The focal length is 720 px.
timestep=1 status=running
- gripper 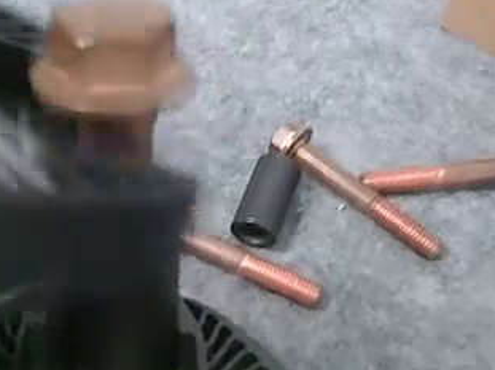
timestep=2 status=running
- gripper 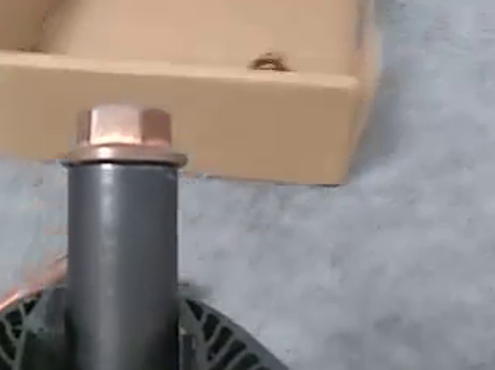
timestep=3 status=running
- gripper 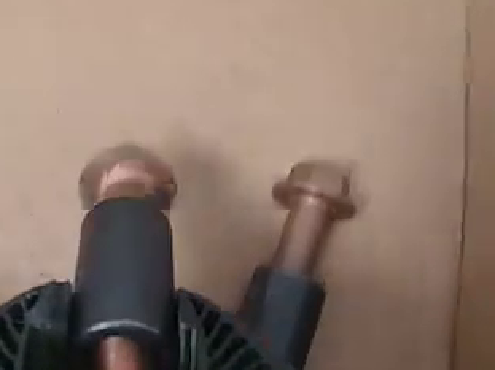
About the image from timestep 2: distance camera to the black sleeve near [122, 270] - 11.9 centimeters
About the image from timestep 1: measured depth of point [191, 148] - 29.9 centimeters
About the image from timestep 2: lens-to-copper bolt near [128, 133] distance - 12.1 centimeters
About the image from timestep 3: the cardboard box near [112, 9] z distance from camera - 20.7 centimeters
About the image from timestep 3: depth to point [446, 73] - 21.3 centimeters
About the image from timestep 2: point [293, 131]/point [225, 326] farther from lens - Point [293, 131]
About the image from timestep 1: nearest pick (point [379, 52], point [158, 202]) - Point [158, 202]
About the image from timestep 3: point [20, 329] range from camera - 11.1 centimeters
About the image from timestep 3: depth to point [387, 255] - 18.9 centimeters
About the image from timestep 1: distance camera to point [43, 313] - 11.4 centimeters
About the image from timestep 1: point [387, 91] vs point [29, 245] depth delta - 24.7 centimeters
